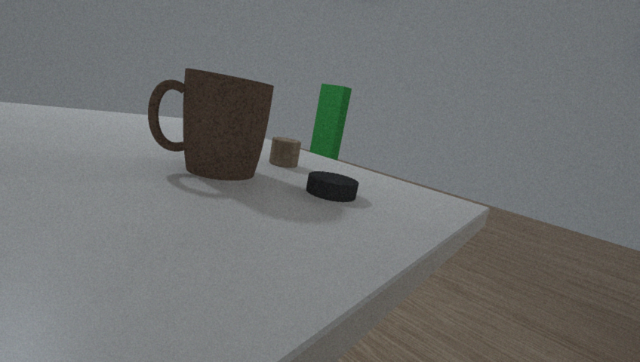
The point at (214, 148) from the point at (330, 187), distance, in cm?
12.7
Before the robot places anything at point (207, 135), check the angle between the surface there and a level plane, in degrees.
85
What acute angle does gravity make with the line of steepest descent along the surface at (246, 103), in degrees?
1
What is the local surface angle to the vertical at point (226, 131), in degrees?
4
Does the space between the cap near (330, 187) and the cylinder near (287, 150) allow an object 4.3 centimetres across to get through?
Yep
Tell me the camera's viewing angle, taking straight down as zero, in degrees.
77
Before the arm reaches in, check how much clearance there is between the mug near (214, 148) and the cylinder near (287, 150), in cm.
5.6
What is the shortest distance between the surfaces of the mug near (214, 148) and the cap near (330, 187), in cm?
6.2
